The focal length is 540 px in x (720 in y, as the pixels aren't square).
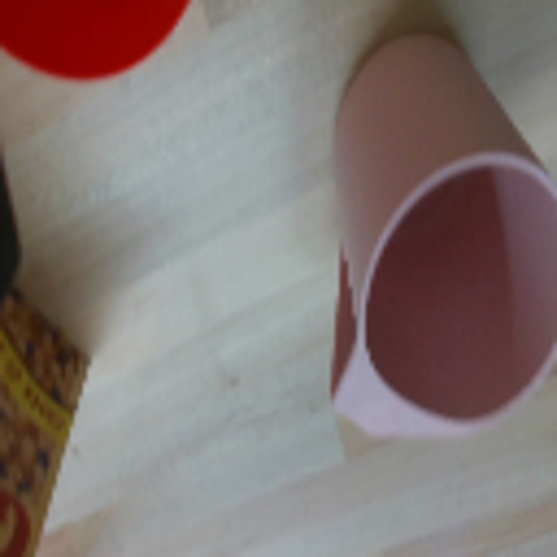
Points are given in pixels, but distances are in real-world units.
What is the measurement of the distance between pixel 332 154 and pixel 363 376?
0.097m

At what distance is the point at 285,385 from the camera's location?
0.320 metres

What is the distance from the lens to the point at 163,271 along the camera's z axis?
28.7 cm

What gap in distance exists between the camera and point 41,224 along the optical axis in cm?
27.4

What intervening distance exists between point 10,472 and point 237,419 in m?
0.130

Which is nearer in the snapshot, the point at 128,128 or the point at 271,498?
the point at 128,128

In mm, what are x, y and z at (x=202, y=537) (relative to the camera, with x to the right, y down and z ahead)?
(-53, 134, 372)

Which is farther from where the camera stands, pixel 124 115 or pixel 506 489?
pixel 506 489

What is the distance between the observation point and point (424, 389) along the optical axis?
0.208 meters

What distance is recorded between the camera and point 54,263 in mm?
283

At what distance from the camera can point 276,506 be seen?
1.186ft

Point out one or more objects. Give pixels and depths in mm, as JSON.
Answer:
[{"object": "bowl", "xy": [84, 32], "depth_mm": 193}, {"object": "pink cup", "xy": [446, 263], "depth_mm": 247}]

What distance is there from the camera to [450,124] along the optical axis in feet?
0.609

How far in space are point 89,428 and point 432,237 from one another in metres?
0.219

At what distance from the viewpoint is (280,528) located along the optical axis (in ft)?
1.214

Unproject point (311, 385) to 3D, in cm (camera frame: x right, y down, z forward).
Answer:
(1.9, 4.8, 32.0)

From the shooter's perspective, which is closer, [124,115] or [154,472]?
[124,115]

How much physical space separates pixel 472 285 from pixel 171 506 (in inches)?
9.01
